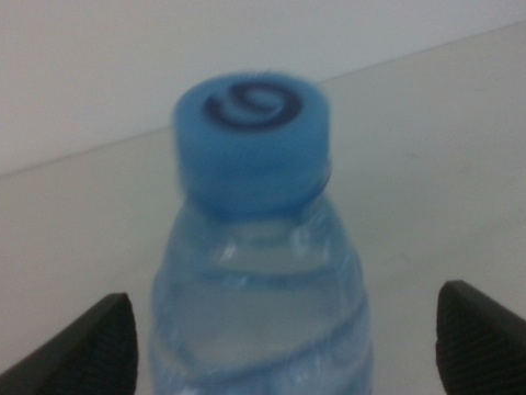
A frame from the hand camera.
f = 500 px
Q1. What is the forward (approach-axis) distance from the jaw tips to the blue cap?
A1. 32.9 centimeters

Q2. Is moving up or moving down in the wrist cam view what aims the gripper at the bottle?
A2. down

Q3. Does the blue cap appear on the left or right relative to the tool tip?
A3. left

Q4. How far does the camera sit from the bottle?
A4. 25.9 centimeters

